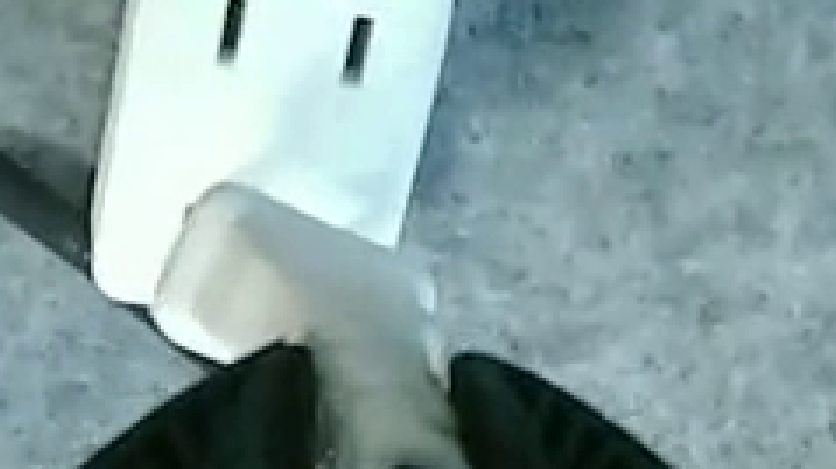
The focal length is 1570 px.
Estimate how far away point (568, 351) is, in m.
0.193
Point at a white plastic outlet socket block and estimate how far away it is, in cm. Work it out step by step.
Position in the image: (288, 12)
Opposite edges: (126, 3), (442, 62)
Span in pixels = sqrt((442 - 126)**2 + (62 - 3)**2) = 321 px
True span ~ 3.2 cm
Distance from the camera = focal length * true span / span in pixels = 1570 * 3.2 / 321 = 15.7 cm
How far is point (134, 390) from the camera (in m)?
0.179
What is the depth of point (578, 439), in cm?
11.5
